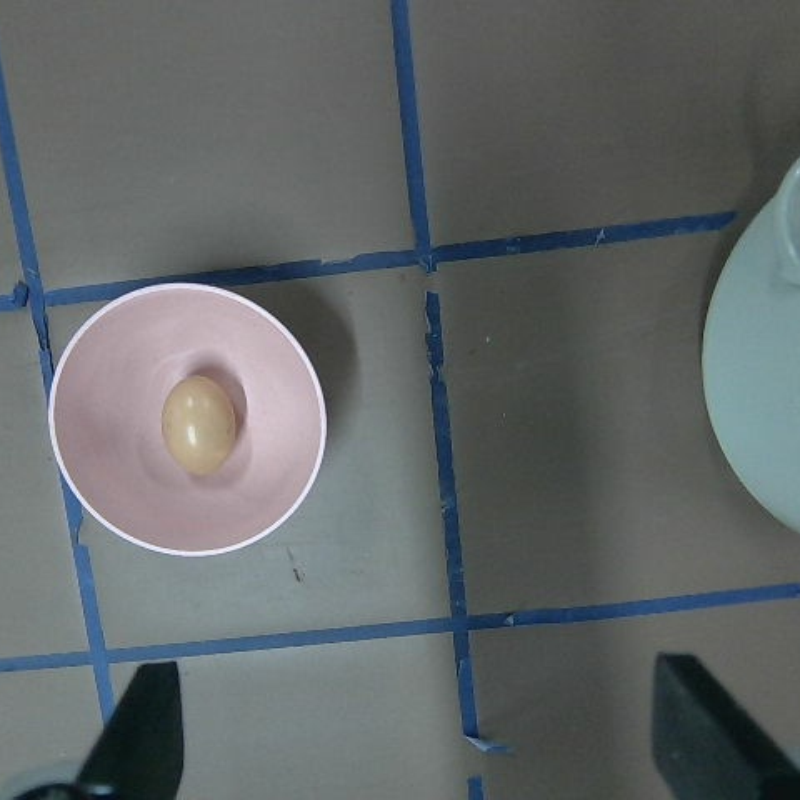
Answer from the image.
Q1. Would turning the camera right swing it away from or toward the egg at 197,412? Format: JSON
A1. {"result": "away from"}

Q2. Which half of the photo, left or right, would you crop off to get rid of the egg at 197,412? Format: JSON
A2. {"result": "left"}

